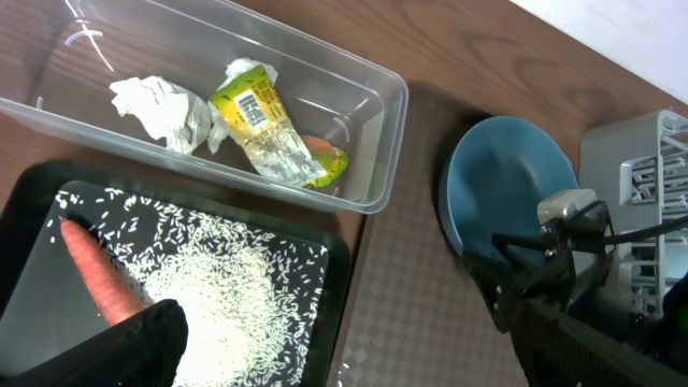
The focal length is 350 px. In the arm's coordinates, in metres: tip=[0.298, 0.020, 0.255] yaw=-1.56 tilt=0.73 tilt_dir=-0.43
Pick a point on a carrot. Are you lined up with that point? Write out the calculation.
Carrot: at (118, 301)
Going straight down, the gripper lands at: (248, 276)
Gap right in the image ≈ -0.103 m
Gap up in the image ≈ -0.020 m
Image right, in the arm's axes = (cos(yaw), sin(yaw)) = (cos(-1.56), sin(-1.56)) = (0.011, -1.000)
Image up, in the arm's axes = (-sin(yaw), cos(yaw)) = (1.000, 0.011)
Move = gap right × image right + gap up × image up = -0.103 × (0.011, -1.000) + (-0.020) × (1.000, 0.011) = (-0.021, 0.103) m
New position = tip + move = (0.298, 0.020) + (-0.021, 0.103) = (0.277, 0.123) m
Distance to move = √((-0.021)² + 0.103²) = 0.105 m
Lined up (within 0.02 m)? 0.105 ≥ 0.02, so no
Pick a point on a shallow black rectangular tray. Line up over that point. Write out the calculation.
Shallow black rectangular tray: at (48, 175)
Going straight down, the gripper lands at: (248, 276)
Gap right in the image ≈ -0.170 m
Gap up in the image ≈ 0.083 m
Image right, in the arm's axes = (cos(yaw), sin(yaw)) = (cos(-1.56), sin(-1.56)) = (0.011, -1.000)
Image up, in the arm's axes = (-sin(yaw), cos(yaw)) = (1.000, 0.011)
Move = gap right × image right + gap up × image up = -0.170 × (0.011, -1.000) + 0.083 × (1.000, 0.011) = (0.081, 0.171) m
New position = tip + move = (0.298, 0.020) + (0.081, 0.171) = (0.379, 0.191) m
Distance to move = √(0.081² + 0.171²) = 0.189 m
Lined up before moving (within 0.02 m)? 0.189 ≥ 0.02, so no
